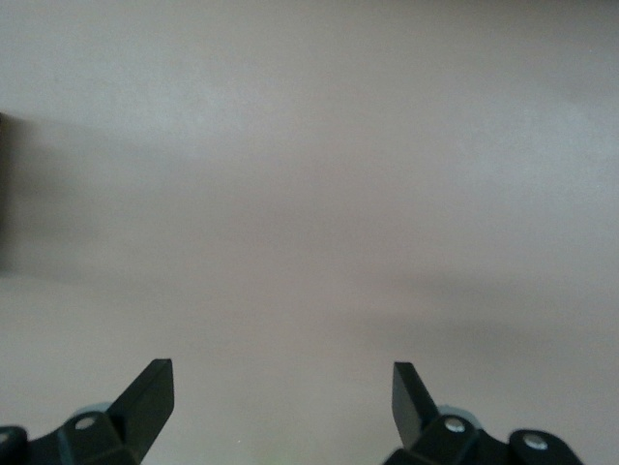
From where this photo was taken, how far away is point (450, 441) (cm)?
9.8 centimeters
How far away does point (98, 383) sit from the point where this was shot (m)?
0.627 meters
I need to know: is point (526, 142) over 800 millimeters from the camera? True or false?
False
